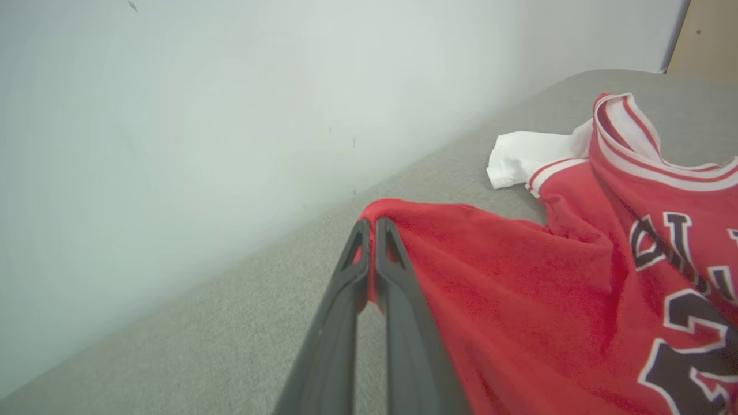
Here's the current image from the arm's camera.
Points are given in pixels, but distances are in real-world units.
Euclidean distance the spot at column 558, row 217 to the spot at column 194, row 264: 18.8 inches
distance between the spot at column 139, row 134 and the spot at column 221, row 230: 6.4 inches
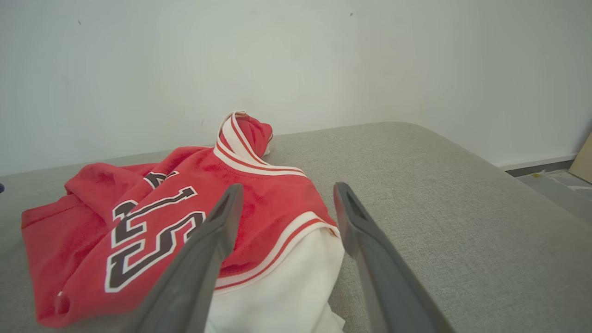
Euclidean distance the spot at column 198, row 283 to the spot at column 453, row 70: 29.2 inches
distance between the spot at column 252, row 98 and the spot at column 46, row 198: 16.6 inches
